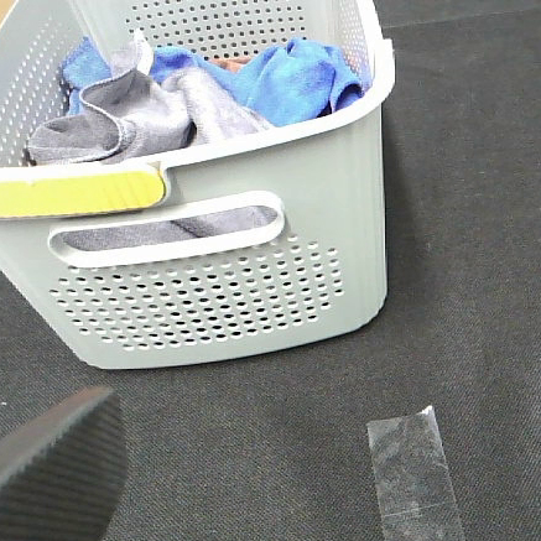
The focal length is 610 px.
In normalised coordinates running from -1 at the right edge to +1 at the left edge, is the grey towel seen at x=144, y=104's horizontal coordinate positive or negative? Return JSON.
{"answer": "positive"}

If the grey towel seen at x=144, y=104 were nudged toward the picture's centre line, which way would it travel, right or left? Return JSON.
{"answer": "right"}

